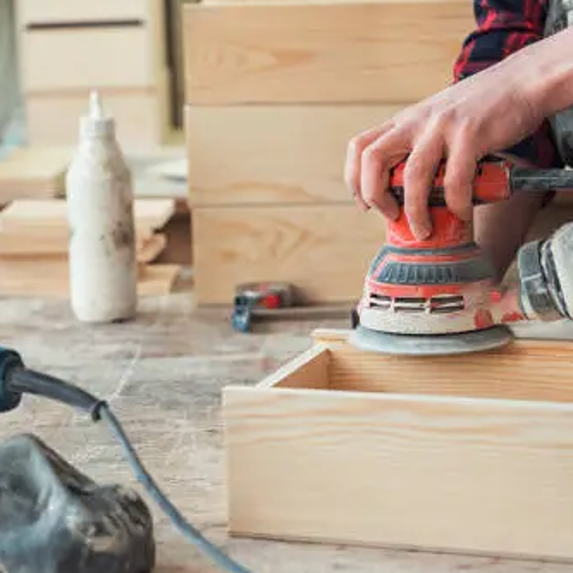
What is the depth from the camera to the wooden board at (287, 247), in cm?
241.2
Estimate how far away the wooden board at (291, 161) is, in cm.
236.7
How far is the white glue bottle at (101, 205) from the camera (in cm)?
229.3
